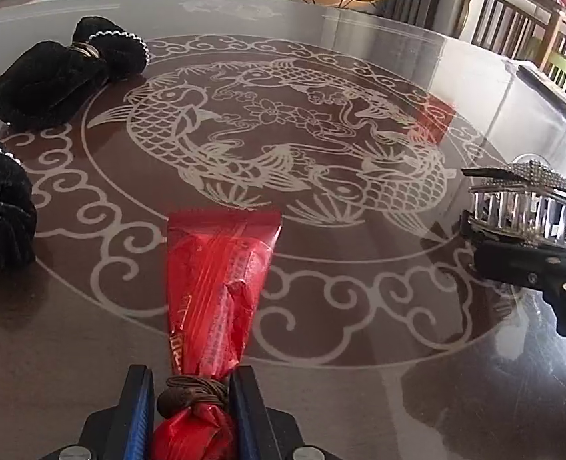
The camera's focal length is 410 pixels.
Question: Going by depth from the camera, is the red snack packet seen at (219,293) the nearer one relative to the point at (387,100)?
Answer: Yes.

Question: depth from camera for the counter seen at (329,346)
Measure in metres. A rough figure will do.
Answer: 0.15 metres.

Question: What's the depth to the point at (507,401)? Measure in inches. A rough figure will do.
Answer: 6 inches.

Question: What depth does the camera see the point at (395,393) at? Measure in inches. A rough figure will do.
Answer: 5 inches.

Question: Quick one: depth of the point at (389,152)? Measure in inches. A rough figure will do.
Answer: 10 inches.

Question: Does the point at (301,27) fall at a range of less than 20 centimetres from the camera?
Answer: No.

